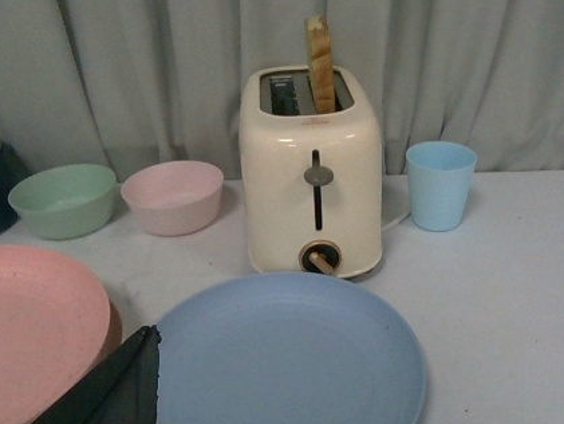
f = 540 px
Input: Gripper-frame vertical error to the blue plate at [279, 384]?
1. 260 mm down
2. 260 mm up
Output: 1
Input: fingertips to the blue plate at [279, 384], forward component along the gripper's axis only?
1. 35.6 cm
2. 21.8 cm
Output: 2
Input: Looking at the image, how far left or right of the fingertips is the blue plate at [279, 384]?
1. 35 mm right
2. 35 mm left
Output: 2
